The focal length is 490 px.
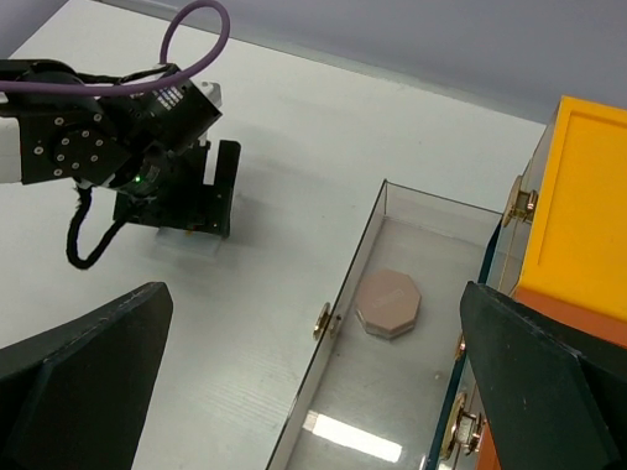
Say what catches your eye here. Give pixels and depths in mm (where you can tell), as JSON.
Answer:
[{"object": "pink octagonal compact", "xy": [388, 303], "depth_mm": 498}, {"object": "open clear drawer", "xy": [320, 351]}]

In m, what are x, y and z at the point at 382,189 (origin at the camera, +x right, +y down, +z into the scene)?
(0.077, -0.050, 0.540)

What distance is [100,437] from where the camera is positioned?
10.3 centimetres

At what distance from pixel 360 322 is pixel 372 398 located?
0.258 feet

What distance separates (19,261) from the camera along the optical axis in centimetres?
57.9

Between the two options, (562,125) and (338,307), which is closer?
(562,125)

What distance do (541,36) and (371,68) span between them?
23.2 centimetres

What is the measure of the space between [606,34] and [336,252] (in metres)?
0.390

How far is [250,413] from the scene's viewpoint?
481 millimetres

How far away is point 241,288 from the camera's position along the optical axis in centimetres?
54.6

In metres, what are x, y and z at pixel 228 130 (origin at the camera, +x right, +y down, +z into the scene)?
(-0.116, -0.143, 0.661)

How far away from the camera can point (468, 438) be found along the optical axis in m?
0.260

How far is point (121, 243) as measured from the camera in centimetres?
58.3

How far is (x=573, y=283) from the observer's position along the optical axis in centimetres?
28.4

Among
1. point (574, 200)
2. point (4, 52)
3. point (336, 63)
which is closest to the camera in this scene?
point (574, 200)

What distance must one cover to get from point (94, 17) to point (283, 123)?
1.344 feet

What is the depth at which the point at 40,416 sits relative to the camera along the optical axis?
81 millimetres

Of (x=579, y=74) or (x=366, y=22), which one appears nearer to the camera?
(x=579, y=74)
